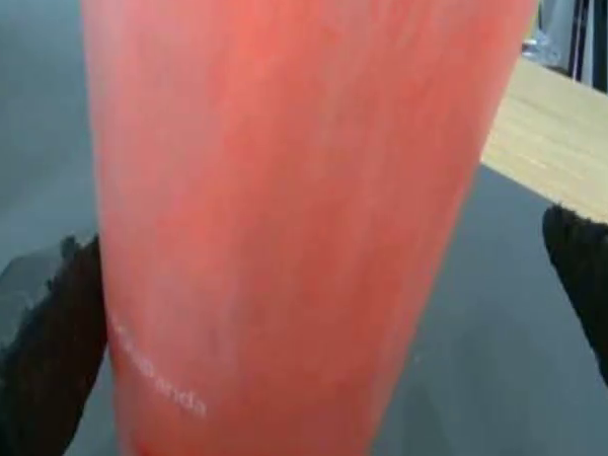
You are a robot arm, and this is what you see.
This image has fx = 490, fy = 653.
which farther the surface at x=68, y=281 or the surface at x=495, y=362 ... surface at x=495, y=362
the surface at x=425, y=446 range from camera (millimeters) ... 123
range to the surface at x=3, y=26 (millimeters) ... 237
